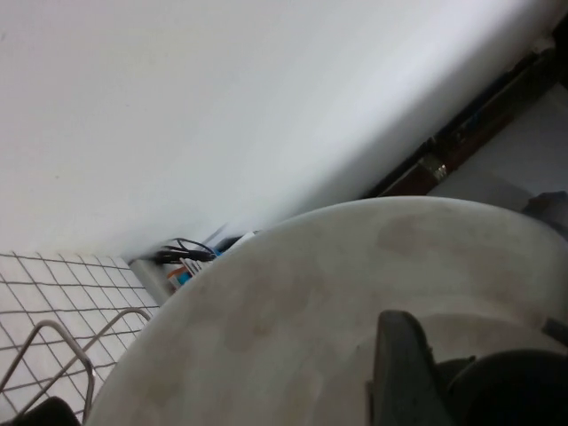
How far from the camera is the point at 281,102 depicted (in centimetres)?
77.0

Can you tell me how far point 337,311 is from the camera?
17.4cm

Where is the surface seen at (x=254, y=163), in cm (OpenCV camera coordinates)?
(-4.5, -9.6, 90.1)

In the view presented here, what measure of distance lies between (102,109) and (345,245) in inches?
15.73

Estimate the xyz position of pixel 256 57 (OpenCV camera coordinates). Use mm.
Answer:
(-29, -189, 619)

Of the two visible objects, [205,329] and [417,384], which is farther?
[205,329]

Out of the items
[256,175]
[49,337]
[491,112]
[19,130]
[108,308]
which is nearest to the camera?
[19,130]

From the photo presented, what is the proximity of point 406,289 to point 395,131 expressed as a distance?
51.37 inches

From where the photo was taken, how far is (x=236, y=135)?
0.758 meters

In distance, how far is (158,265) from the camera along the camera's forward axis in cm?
96.0

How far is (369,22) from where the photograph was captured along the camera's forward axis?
0.747 meters

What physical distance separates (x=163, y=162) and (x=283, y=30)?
0.218 metres

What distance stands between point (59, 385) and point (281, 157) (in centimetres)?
57.1

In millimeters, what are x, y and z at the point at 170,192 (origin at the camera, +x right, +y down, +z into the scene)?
(-158, -41, 769)

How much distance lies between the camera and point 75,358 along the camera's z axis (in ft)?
1.862

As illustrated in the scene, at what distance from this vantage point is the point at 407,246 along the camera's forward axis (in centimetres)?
17.8

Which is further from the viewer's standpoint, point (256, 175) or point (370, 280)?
point (256, 175)

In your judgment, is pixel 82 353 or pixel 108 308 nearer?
pixel 82 353

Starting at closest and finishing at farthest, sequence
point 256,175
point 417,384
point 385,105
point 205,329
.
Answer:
point 417,384
point 205,329
point 256,175
point 385,105

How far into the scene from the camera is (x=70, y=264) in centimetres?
71.1

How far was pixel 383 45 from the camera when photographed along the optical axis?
85.3 cm

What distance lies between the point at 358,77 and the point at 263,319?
79.2 cm

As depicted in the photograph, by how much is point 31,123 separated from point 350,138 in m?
0.826
